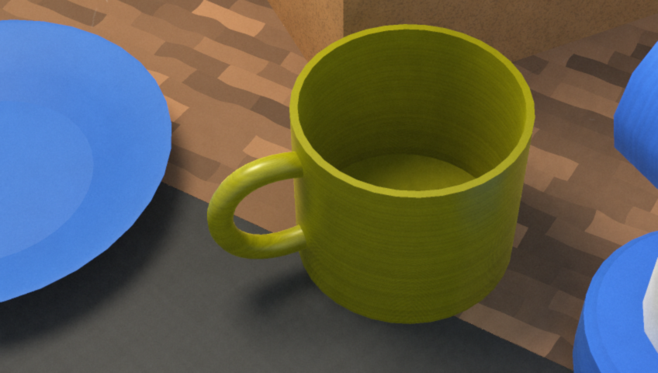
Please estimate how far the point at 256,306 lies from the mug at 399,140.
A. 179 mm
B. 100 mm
B.
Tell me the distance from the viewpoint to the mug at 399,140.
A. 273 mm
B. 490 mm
B.
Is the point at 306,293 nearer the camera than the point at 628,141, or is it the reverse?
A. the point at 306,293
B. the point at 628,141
B.
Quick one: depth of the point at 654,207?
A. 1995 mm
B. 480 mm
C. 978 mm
B.
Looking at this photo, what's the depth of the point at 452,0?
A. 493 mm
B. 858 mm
A.
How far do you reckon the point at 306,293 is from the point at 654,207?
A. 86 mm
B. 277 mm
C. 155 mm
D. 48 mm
C.
